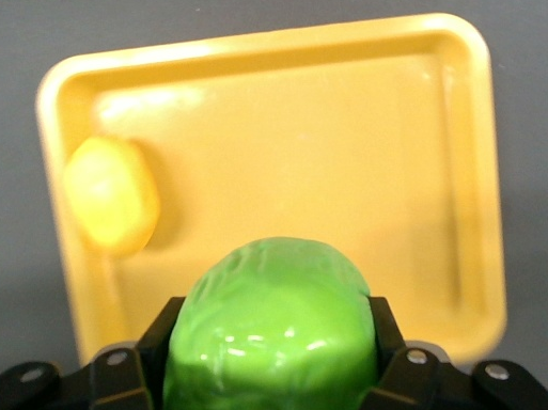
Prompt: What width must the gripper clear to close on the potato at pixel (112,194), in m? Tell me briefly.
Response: The potato at pixel (112,194) is approximately 0.062 meters in width.

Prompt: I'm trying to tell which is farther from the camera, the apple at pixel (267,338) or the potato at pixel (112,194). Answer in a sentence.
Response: Seen from the camera, of the apple at pixel (267,338) and the potato at pixel (112,194) the further one is the potato.

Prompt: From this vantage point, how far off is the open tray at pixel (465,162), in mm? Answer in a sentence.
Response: The open tray at pixel (465,162) lies at roughly 320 millimeters from the camera.

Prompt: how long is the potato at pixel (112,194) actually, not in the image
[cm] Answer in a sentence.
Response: The longest measurement of the potato at pixel (112,194) is around 8.8 centimeters.

